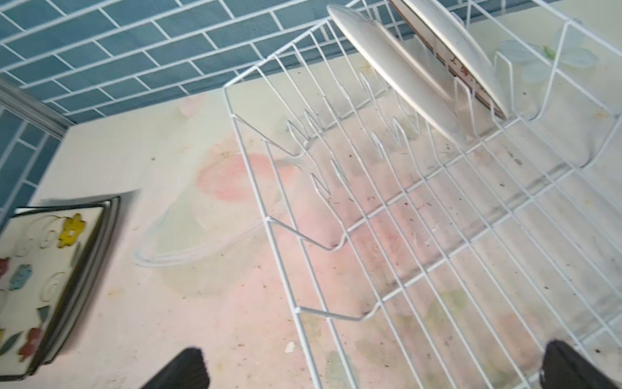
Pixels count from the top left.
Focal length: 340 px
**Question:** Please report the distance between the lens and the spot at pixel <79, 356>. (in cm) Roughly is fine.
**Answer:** 52 cm from the camera.

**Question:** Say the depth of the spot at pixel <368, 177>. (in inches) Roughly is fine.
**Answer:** 17 in from the camera.

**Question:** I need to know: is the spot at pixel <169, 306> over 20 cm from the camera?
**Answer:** Yes.

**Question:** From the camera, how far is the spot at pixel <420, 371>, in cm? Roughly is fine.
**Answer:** Around 32 cm.

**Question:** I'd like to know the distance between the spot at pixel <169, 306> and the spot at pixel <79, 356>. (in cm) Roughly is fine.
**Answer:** 14 cm

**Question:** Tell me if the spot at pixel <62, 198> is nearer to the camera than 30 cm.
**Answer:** No.

